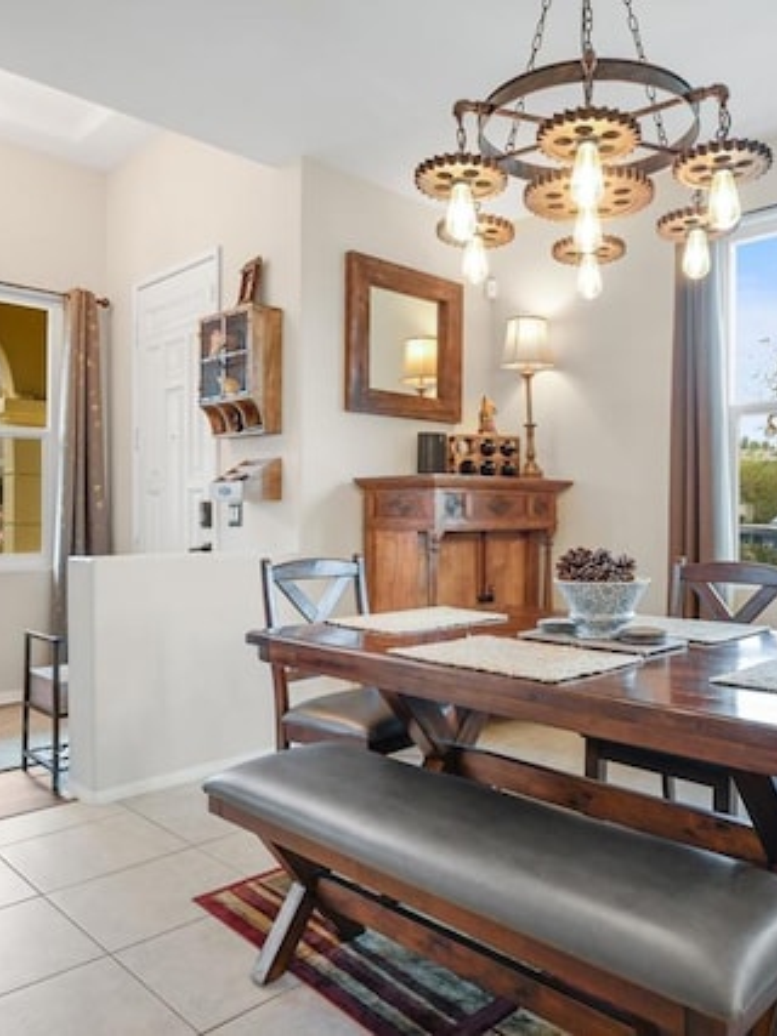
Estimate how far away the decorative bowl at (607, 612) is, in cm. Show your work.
Edge pixels: (556, 586), (648, 584)
Actual size ≈ 24.5 cm
Apparent size = sqrt((648 - 556)^2 + (586 - 584)^2) = 92 px
Focal length ≈ 800 px
Depth = focal length * actual size / apparent size = 800 * 24.5 / 92 = 213.0 cm
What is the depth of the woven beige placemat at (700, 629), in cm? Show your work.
Edge pixels: (632, 624), (759, 633)
Actual size ≈ 36.5 cm
Apparent size = sqrt((759 - 632)^2 + (633 - 624)^2) = 127 px
Depth = focal length * actual size / apparent size = 800 * 36.5 / 127 = 229.9 cm
